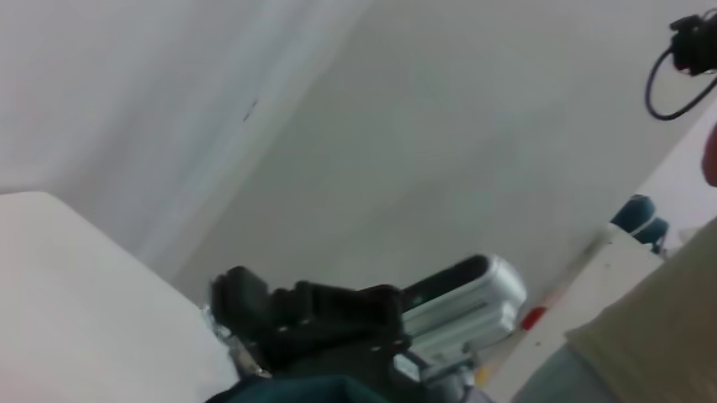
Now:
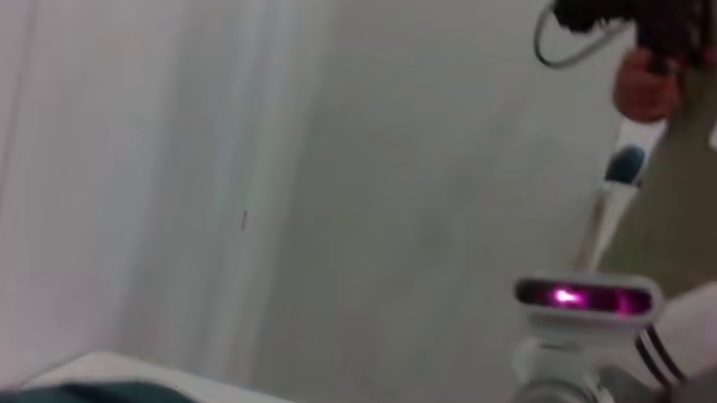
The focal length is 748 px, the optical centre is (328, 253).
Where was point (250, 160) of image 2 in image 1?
[283, 51]
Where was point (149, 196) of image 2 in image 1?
[171, 45]
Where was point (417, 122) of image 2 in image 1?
[458, 85]
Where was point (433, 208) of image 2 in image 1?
[435, 179]
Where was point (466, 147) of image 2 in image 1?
[495, 132]
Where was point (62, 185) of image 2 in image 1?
out of view
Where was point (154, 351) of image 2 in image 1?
[103, 212]
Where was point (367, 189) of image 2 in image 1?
[380, 131]
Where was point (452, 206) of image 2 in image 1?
[455, 185]
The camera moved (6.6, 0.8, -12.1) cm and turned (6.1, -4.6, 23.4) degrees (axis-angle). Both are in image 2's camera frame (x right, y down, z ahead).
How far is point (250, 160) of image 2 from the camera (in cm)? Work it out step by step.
Same point in image 1: (283, 51)
Lens distortion: small
Corrected for the turn = (283, 51) rotated by (-6.1, 4.6, -23.4) degrees = (283, 155)
Shift in x = 283 - 250 = 33 px
Pixels from centre = 283 - 328 = -45 px
Depth = (focal length · move right - pixels from centre · move ahead) / shift = (748 · 6.6 - (-45) · (-12.1)) / 33 = (4936.8 - 544.5) / 33 = 4392.3 / 33 = 133.1 cm
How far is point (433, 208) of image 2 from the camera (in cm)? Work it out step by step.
Same point in image 1: (435, 179)
Lens distortion: small
Corrected for the turn = (435, 179) rotated by (-6.1, 4.6, -23.4) degrees = (472, 208)
Shift in x = 472 - 433 = 39 px
Pixels from centre = 472 - 328 = 144 px
Depth = (focal length · move right - pixels from centre · move ahead) / shift = (748 · 6.6 - 144 · (-12.1)) / 39 = (4936.8 - (-1742.4)) / 39 = 6679.2 / 39 = 171.3 cm
